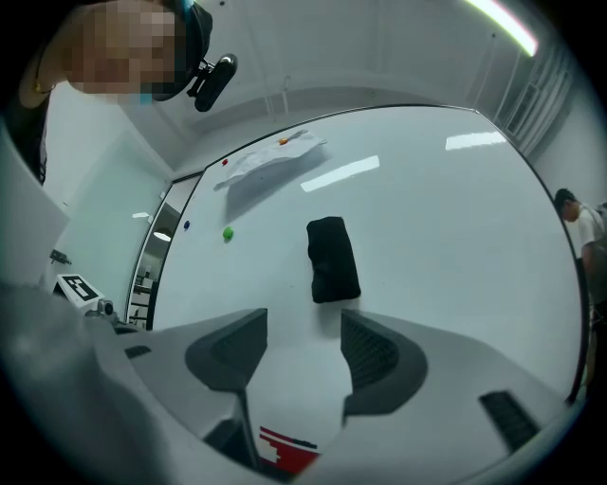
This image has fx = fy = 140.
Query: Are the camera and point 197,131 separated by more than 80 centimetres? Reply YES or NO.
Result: YES
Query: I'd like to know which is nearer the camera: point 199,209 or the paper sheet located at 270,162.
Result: the paper sheet located at 270,162
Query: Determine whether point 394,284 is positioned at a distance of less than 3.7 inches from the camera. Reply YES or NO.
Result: NO
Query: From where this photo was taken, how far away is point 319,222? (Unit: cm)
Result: 19.8 centimetres
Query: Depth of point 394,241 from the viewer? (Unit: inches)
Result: 7.2 inches
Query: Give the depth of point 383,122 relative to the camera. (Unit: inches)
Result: 11.7 inches
